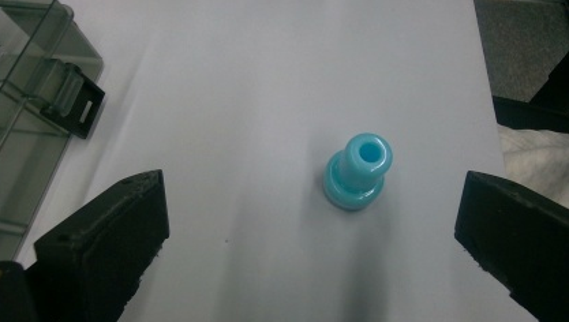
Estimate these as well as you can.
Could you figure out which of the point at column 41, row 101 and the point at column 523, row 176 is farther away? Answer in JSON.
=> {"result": "point at column 523, row 176"}
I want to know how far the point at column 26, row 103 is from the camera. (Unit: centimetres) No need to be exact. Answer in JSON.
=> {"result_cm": 12}
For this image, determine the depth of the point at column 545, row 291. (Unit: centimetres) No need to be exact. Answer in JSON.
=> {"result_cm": 7}
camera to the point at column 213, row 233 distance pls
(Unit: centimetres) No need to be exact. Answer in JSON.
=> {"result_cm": 14}
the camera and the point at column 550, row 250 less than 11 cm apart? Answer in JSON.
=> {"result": true}
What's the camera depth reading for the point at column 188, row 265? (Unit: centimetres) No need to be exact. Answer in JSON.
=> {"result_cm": 13}
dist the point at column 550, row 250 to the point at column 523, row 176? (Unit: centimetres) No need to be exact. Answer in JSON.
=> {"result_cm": 22}
